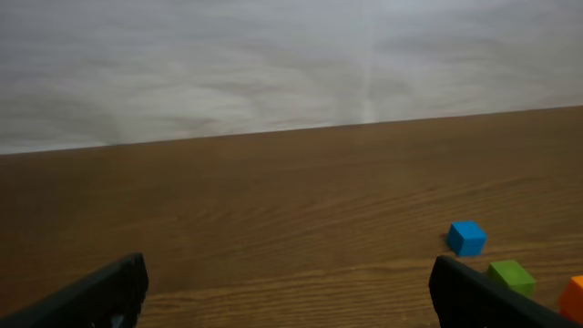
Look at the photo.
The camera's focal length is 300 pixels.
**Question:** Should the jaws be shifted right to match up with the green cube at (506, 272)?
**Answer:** Yes.

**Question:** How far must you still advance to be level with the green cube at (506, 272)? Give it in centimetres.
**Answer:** About 14.0 centimetres.

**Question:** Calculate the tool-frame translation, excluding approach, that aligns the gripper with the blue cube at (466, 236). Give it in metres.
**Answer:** 0.183 metres to the right, then 0.135 metres down.

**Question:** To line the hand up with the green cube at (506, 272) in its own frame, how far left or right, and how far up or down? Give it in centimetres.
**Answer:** 19.7 centimetres to the right, then 13.6 centimetres down.

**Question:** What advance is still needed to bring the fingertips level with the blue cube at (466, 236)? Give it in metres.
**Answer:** About 0.188 metres.

